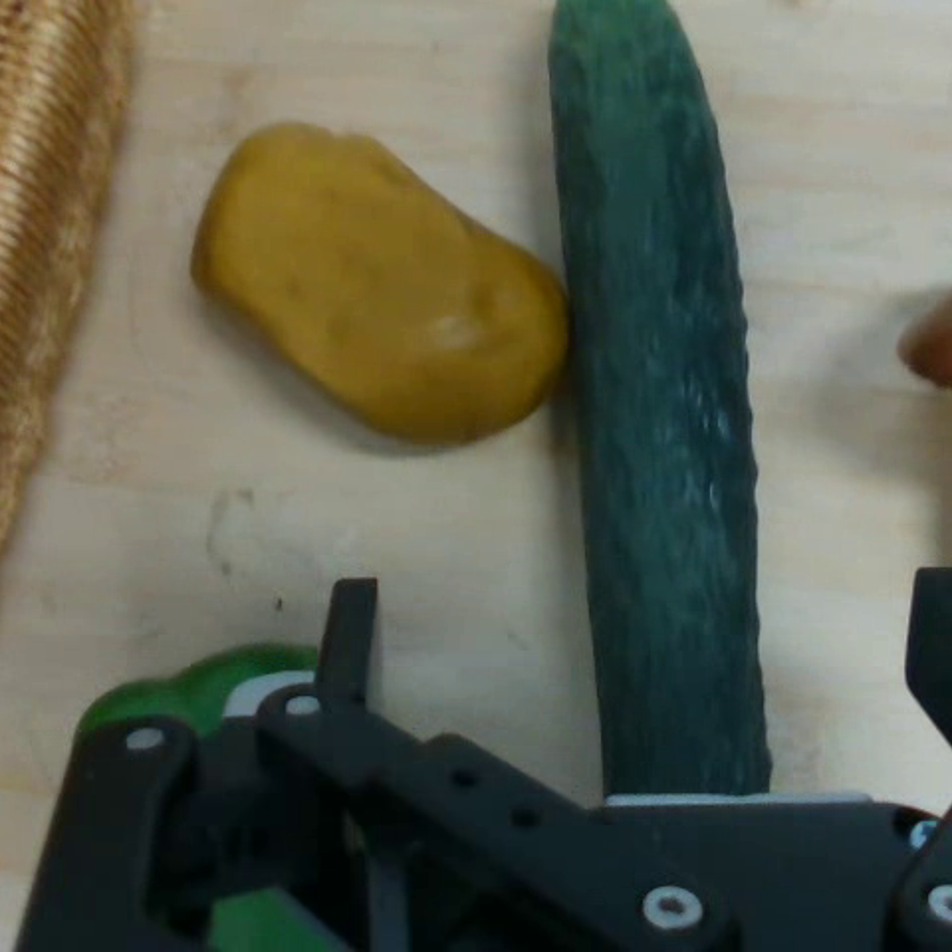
1. How wide is the yellow vegetable at (425, 318) where the fingers would close on it?
About 4.7 centimeters
2. Okay, and how long is the yellow vegetable at (425, 318)?
About 8.6 centimeters
3. From where this photo was taken, how far away is the yellow vegetable at (425, 318)?
About 24.5 centimeters
4. Determine the distance from the cucumber at (639, 173) to the yellow vegetable at (425, 318).
About 5.4 centimeters
